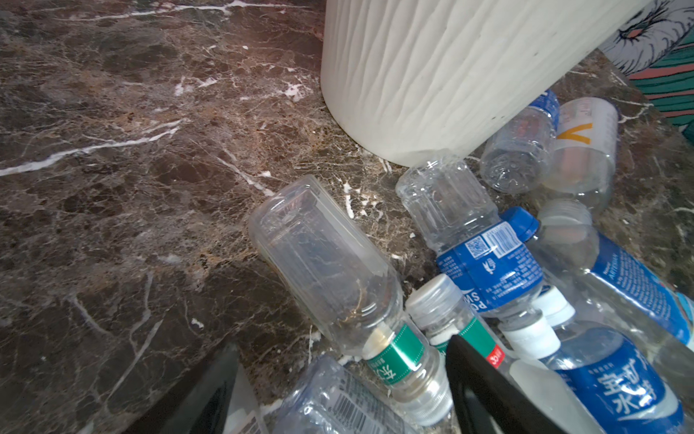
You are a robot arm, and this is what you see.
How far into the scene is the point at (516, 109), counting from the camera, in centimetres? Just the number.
21.3
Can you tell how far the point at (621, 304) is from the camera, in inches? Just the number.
7.3
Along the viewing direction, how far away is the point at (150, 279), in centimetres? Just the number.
17.7
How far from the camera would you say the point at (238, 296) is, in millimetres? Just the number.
184
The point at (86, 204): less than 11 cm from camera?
no
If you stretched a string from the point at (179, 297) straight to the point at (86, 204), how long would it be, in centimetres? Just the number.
10.3
